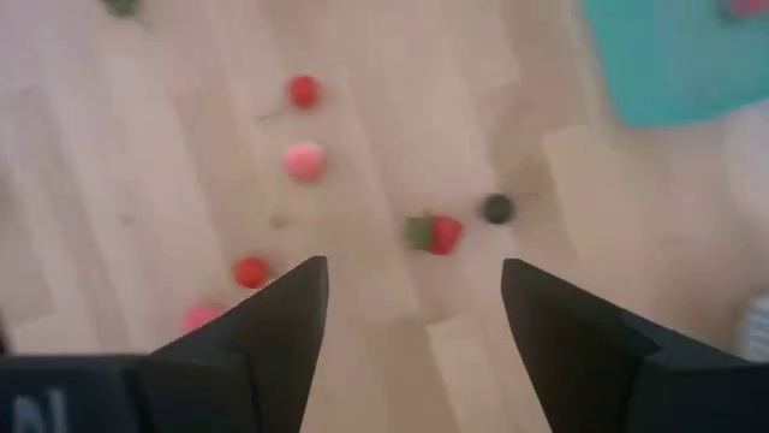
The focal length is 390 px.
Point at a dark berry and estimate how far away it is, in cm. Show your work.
Position in the image: (498, 207)
Edges: (480, 209), (514, 209)
Span in the image = 514 - 480 = 34 px
True span ~ 2.7 cm
Distance = focal length * true span / span in the image = 390 * 2.7 / 34 = 31.0 cm
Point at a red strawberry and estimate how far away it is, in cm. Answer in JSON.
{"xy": [435, 232], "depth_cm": 30.2}
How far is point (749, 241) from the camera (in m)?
0.331
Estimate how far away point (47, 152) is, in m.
0.314
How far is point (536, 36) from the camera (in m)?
0.325
